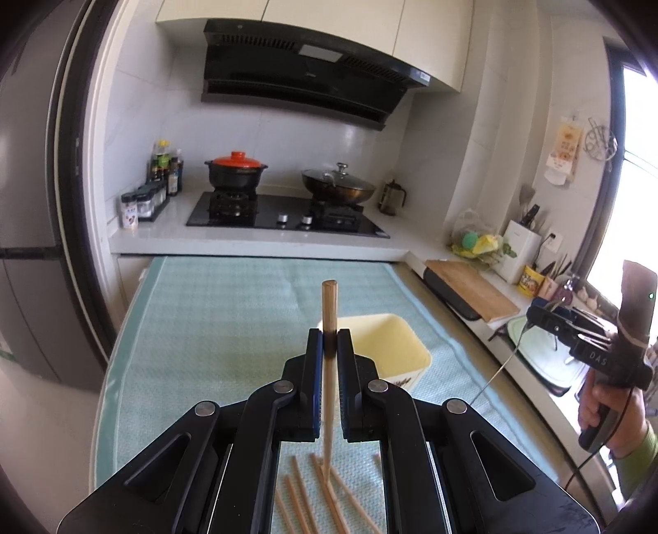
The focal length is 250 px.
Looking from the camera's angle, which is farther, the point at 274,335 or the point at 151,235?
the point at 151,235

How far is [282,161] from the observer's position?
1.145m

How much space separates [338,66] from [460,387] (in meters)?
1.166

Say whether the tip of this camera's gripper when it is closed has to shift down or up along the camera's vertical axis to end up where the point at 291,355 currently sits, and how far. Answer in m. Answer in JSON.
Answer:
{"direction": "down", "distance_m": 0.124}

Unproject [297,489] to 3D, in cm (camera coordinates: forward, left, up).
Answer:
(24.4, 3.9, -29.0)

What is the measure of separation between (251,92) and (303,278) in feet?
2.735

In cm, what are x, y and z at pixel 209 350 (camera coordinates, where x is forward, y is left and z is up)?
(42.1, 21.9, -14.5)

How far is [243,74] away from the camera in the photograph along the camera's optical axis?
74.8 centimetres

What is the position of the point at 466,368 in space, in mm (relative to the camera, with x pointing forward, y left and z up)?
(507, -330, -228)

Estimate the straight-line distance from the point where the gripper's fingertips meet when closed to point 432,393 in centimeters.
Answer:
42.6

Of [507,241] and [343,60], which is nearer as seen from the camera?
[343,60]

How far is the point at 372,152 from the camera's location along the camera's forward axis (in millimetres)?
1246

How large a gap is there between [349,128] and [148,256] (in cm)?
107.5

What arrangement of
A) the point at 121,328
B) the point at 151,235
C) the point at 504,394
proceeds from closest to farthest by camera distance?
the point at 121,328 < the point at 504,394 < the point at 151,235

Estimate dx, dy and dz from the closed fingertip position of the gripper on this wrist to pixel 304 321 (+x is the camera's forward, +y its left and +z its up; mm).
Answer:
(426, 48, -75)

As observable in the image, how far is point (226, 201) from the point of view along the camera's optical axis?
85.7 cm

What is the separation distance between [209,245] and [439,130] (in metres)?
1.096

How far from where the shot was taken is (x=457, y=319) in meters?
0.690

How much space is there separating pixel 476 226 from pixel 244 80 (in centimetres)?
114.9

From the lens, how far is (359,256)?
0.851m

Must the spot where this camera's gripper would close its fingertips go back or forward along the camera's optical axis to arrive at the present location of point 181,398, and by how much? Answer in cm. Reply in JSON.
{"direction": "forward", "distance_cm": 18.8}

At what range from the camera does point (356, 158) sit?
124.2cm

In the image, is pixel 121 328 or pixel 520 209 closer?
pixel 121 328

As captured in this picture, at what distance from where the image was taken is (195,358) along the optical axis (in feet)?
1.299

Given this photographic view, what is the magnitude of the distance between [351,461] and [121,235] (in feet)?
2.646

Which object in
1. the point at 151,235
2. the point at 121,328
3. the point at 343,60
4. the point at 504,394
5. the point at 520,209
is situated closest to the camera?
the point at 121,328

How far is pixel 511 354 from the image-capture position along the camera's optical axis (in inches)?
19.00
